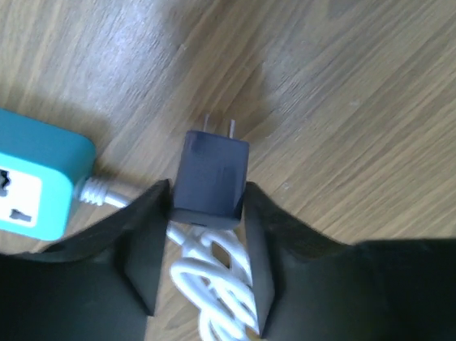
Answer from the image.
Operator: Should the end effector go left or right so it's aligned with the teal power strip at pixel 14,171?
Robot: Left
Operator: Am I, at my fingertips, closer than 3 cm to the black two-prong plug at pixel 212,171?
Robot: Yes
